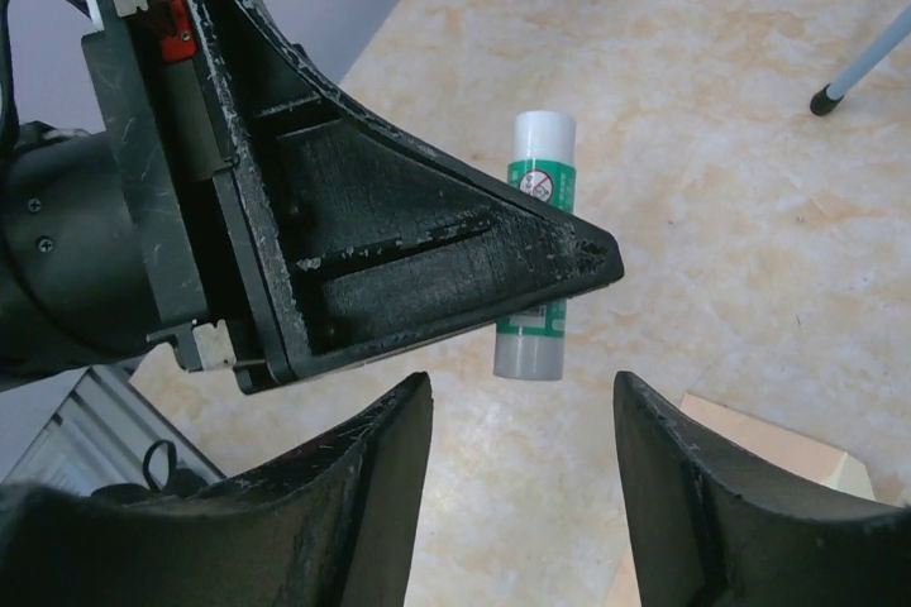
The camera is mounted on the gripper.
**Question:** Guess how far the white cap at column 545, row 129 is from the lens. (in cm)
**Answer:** 14.8 cm

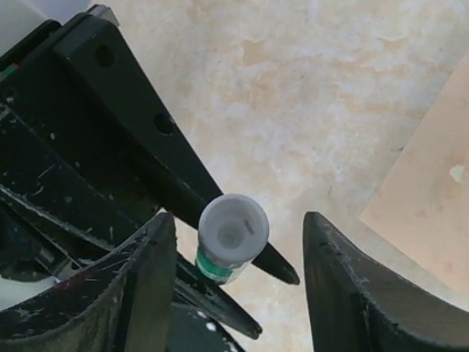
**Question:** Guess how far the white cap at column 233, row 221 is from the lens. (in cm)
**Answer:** 13.6 cm

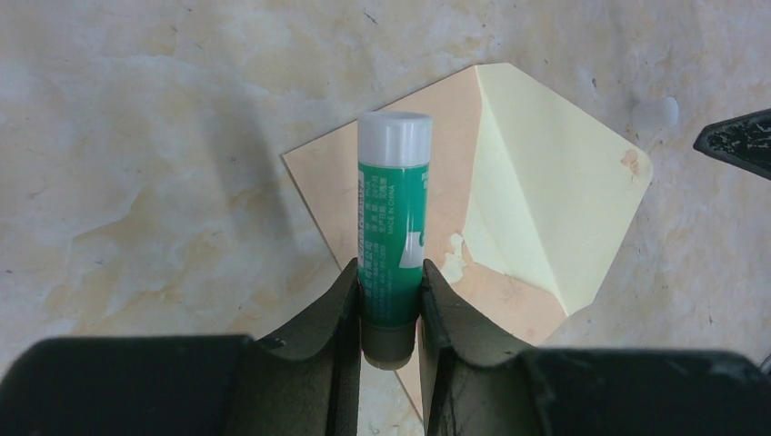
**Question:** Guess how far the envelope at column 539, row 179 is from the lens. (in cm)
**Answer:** 22.9 cm

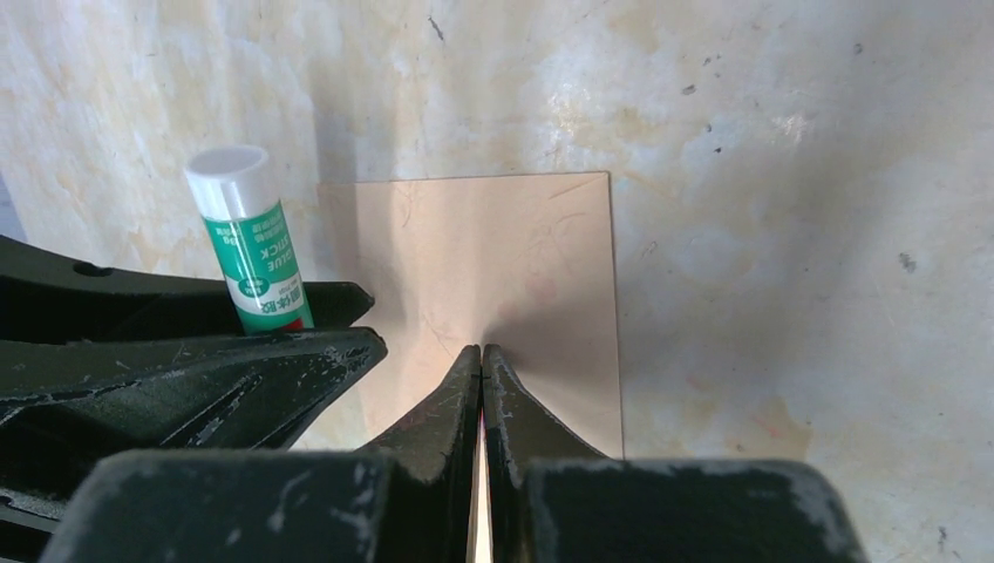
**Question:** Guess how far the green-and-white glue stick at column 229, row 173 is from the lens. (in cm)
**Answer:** 11.9 cm

